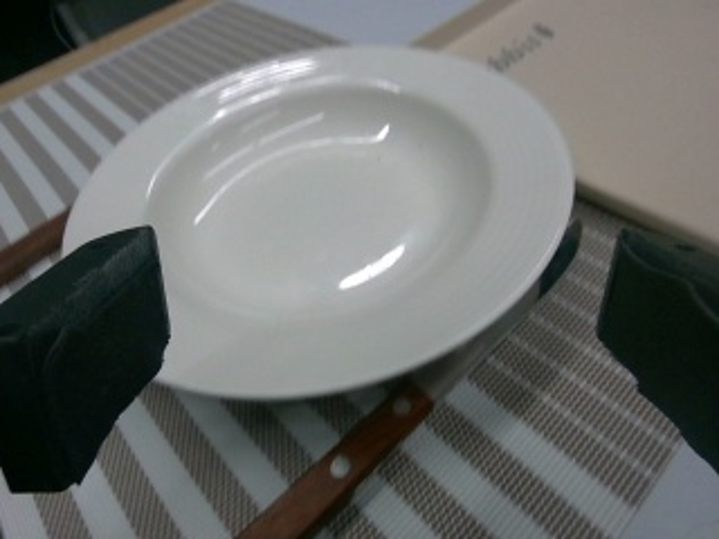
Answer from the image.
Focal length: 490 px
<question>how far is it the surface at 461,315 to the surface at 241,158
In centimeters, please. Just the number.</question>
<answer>15.3</answer>
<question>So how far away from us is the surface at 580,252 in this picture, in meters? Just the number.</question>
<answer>0.199</answer>
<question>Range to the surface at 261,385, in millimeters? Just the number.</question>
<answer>142</answer>
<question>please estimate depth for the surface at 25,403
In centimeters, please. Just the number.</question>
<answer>6.1</answer>
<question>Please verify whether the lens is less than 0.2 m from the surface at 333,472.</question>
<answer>Yes.</answer>
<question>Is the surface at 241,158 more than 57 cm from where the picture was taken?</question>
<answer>No.</answer>
